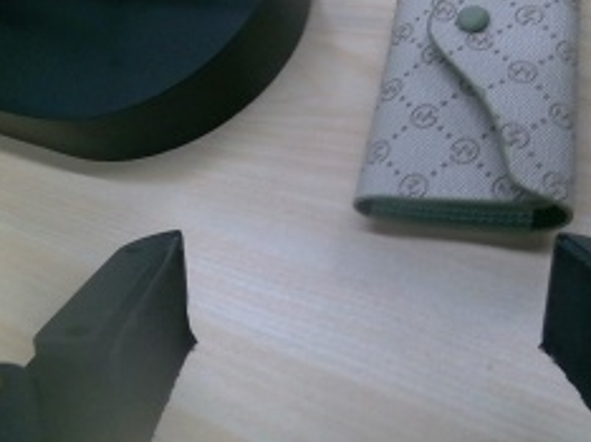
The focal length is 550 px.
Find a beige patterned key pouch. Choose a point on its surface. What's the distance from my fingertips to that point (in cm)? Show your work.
Where the fingertips would meet: at (360, 263), depth ≈ 11.2 cm
Beige patterned key pouch: at (468, 162), depth ≈ 16.4 cm
Forward = object depth - fingertip depth = 16.4 - 11.2 = 5.2 cm
Right of the fingertips ≈ 3.6 cm
Down from the fingertips ≈ -2.7 cm
Distance = √(forward² + right² + down²) = √(5.2² + 3.6² + (-2.7)²) = 6.9 cm
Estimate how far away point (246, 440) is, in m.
0.165
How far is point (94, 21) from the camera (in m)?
0.271
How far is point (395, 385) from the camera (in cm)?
16.1
